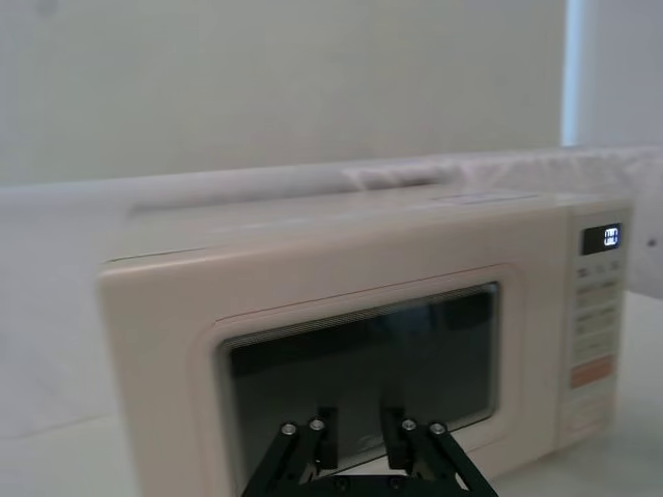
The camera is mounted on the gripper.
- How far is the surface at 545,329 from where the picture was taken, in cm? Reply in plain English.
- The camera depth at the surface at 545,329 is 35.3 cm.
- How far away does the surface at 338,257 sit from the point where this was shot, in cm? Reply in plain English.
- The camera depth at the surface at 338,257 is 26.0 cm.
- From the camera, how far is the surface at 87,246, in cm? Reply in plain English.
- The camera depth at the surface at 87,246 is 47.8 cm.
- How far back from the lens is the surface at 37,47, in cm? Reply in plain English.
- The camera sees the surface at 37,47 at a depth of 50.6 cm.
- In terms of distance to the camera, which is greater: the surface at 517,456 or the surface at 55,210? Reply in plain English.
- Ranking the surface at 517,456 and the surface at 55,210 by depth, the farther comes out as the surface at 55,210.
- how far away is the surface at 510,345 from the camera in this shot
(in cm) Reply in plain English.
- In this image, the depth of the surface at 510,345 is roughly 34.1 cm.
- The surface at 517,456 from the surface at 338,257, distance, in cm? Reply in plain English.
- Measured point to point, the surface at 517,456 and the surface at 338,257 are 26.9 cm apart.
